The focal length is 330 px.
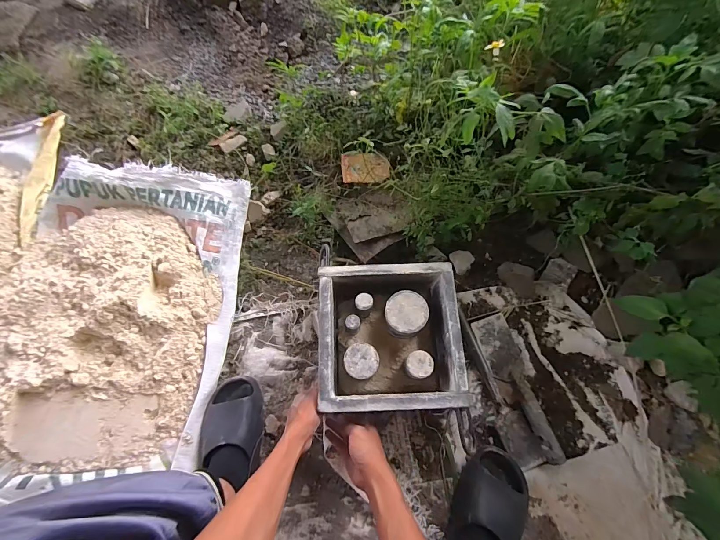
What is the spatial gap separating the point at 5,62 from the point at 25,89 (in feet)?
0.321

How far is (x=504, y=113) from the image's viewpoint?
369 mm

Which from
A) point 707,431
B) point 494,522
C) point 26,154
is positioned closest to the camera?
point 494,522

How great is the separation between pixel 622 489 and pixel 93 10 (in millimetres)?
1826

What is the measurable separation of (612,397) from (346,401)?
50.6cm

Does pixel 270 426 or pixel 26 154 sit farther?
pixel 26 154

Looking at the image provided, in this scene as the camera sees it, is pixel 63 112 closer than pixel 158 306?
No

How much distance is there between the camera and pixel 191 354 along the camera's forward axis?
0.655 meters

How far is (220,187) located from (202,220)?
0.090 meters

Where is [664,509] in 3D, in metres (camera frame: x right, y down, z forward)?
(0.505, 0.397, 0.541)

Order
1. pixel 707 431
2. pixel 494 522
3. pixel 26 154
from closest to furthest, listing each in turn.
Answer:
pixel 494 522 → pixel 707 431 → pixel 26 154

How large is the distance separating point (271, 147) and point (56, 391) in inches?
26.87

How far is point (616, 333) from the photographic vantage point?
1.995 feet

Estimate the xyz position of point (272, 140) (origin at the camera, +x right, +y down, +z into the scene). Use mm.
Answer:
(-228, -337, 853)

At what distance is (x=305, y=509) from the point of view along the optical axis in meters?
0.573

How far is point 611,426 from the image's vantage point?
23.41 inches

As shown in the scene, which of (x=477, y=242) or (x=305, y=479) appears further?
(x=477, y=242)

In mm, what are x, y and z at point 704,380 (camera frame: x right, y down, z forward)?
(452, 145, 428)

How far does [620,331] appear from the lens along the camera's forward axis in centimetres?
59.3

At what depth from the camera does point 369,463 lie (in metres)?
0.459

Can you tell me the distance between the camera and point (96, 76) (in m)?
0.931

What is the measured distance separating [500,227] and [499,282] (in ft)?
0.398

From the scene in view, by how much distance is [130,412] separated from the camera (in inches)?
24.22
